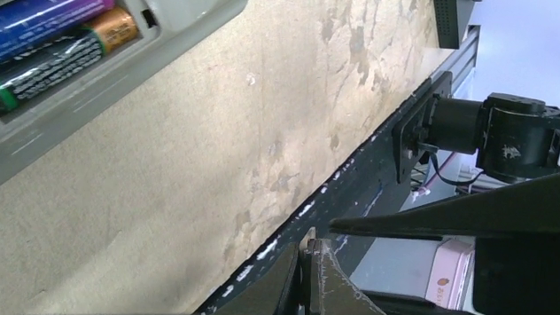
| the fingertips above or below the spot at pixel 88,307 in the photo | above |
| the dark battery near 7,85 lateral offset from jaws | 3 inches to the left |
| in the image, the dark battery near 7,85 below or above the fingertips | above |
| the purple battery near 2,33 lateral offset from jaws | 3 inches to the left |
